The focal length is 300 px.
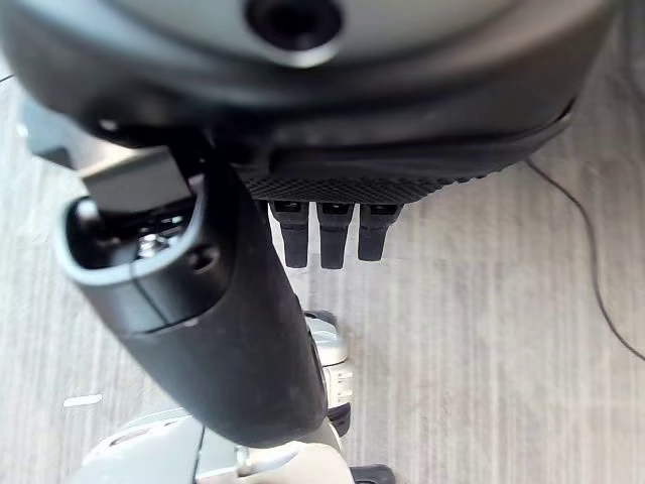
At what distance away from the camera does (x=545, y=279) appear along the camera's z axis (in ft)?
2.166

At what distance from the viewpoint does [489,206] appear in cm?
67.2

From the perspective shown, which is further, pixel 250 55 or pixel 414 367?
pixel 414 367

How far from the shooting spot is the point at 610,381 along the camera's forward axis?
649 mm

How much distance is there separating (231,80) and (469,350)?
72.7 cm

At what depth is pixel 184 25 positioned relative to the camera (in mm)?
38

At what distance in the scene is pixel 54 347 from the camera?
0.669 metres

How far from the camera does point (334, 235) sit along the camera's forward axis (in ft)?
0.519

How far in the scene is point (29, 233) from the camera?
694mm

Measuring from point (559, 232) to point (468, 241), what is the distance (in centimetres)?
20.2

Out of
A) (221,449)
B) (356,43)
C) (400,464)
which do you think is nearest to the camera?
(356,43)

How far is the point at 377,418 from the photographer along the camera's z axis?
639mm

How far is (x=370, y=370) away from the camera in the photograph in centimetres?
64.5

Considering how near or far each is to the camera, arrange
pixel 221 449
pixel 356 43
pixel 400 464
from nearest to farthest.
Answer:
pixel 356 43, pixel 221 449, pixel 400 464

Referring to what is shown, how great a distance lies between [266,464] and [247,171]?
0.114 metres

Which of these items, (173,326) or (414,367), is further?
(414,367)

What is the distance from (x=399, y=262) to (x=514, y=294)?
0.837 feet

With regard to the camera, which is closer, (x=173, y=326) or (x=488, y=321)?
(x=173, y=326)

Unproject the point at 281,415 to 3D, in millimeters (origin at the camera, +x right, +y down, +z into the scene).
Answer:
(-11, 43, 82)

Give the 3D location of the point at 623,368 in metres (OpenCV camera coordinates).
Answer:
(0.651, 0.249, 0.650)

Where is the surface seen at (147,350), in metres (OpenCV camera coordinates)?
(-0.032, 0.018, 0.056)

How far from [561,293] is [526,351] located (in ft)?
0.480

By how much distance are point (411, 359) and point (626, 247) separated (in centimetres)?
53.3
